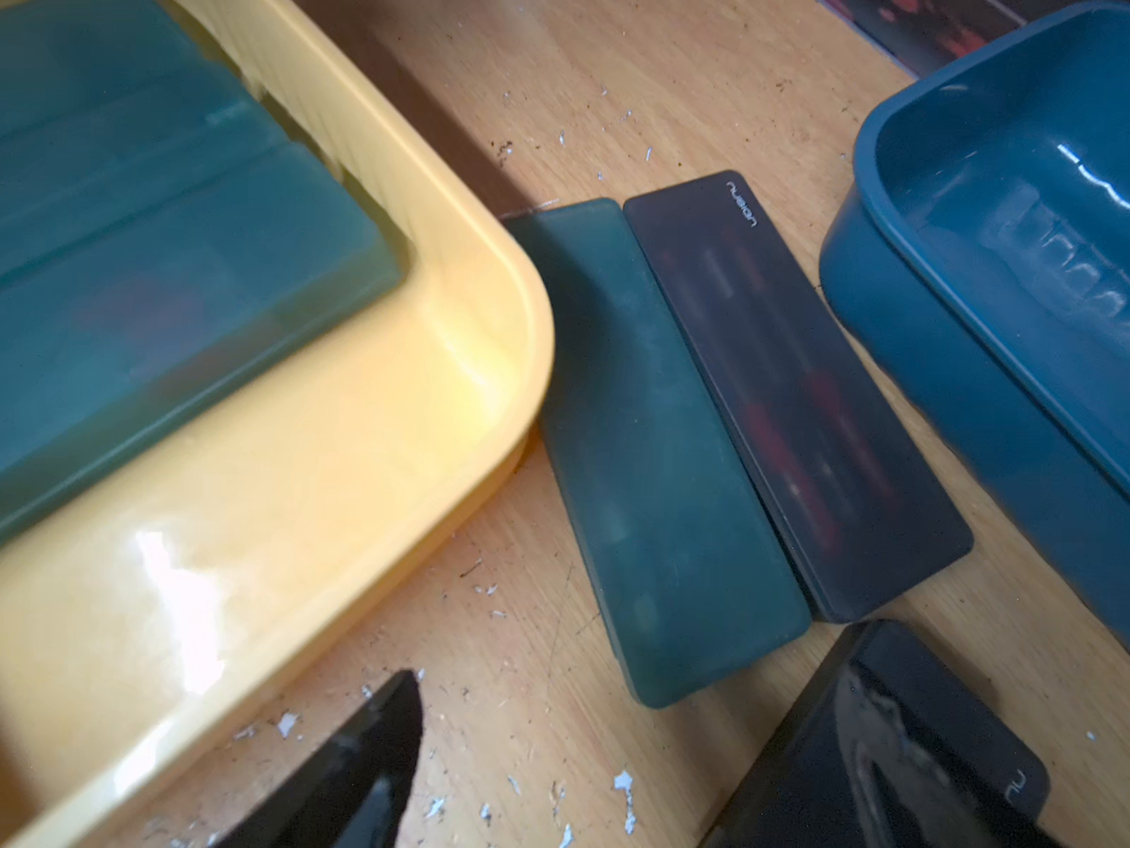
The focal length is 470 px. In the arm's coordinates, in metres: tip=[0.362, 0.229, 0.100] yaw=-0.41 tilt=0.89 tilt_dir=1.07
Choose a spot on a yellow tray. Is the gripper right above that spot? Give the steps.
Yellow tray: pixel (118, 637)
Going straight down, the gripper lands at: (601, 674)
Error right in the picture ≈ -0.168 m
Error up in the picture ≈ 0.010 m
Picture right, in the arm's axes = (cos(yaw), sin(yaw)) = (cos(-0.41), sin(-0.41)) = (0.917, -0.399)
Picture up, in the arm's axes = (-sin(yaw), cos(yaw)) = (0.399, 0.917)
Move = error right × picture right + error up × picture up = -0.168 × (0.917, -0.399) + 0.010 × (0.399, 0.917) = (-0.150, 0.076) m
Goal = tip + move = (0.362, 0.229) + (-0.150, 0.076) = (0.212, 0.305) m
Length of the move = √((-0.150)² + 0.076²) = 0.168 m
Lined up (within 0.02 m)? 0.168 ≥ 0.02, so no
